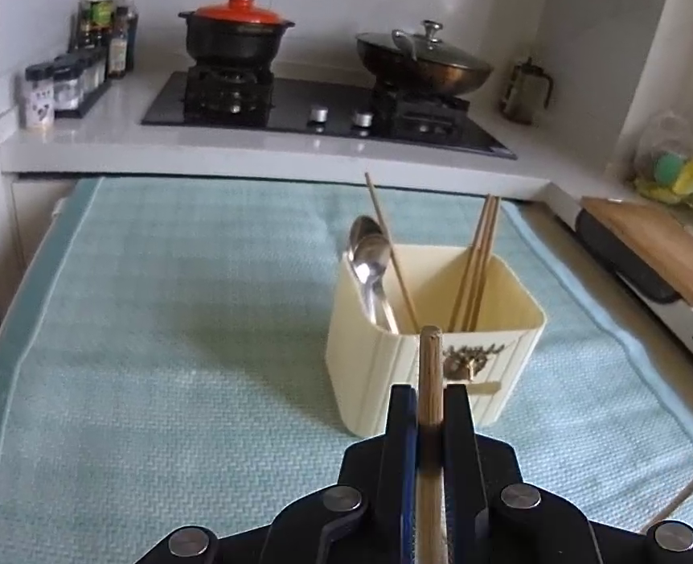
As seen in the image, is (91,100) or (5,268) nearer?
(5,268)

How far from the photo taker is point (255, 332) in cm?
52.4

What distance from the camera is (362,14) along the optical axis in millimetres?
1211

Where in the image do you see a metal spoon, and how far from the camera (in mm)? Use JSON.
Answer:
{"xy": [370, 255], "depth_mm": 438}

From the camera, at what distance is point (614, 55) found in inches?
39.14

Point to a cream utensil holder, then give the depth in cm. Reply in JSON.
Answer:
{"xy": [375, 373], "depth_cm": 38.4}

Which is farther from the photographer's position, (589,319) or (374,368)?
(589,319)

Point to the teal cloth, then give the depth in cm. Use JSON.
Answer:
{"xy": [171, 351], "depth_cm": 47.6}

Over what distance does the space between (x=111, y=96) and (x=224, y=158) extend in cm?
40.4

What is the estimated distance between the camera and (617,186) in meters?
0.996

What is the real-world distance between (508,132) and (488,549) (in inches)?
50.07

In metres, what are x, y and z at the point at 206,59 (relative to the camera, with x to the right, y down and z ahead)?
(-0.302, -0.449, 0.925)

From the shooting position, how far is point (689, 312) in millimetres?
588

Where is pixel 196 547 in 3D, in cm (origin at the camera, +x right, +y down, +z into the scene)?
(-2.5, 4.2, 6.9)

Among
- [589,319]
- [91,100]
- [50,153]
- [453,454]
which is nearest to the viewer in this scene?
[453,454]

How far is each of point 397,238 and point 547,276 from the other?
0.793ft

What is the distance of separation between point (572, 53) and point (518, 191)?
561 mm

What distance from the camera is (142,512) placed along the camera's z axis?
0.333 m

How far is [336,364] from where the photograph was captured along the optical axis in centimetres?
46.2

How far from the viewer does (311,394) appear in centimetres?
46.7

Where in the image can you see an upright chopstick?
(426, 545)
